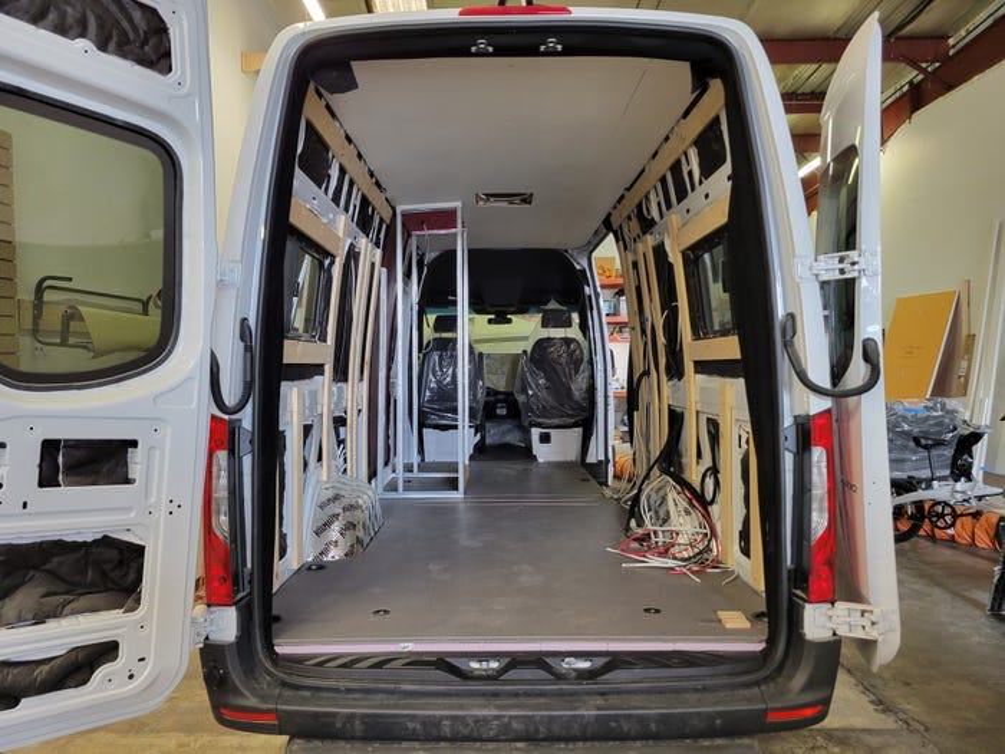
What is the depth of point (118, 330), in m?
1.40
